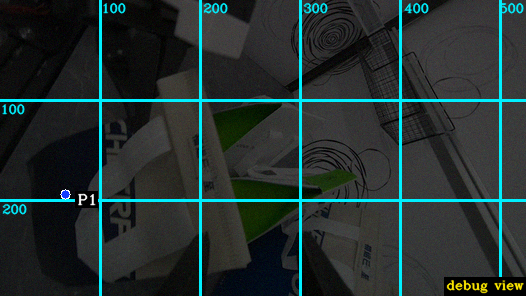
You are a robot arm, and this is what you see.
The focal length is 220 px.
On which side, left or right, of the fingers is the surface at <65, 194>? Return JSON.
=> {"estimate": "left"}
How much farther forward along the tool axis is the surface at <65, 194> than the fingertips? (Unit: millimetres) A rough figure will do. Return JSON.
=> {"estimate_mm": 76}
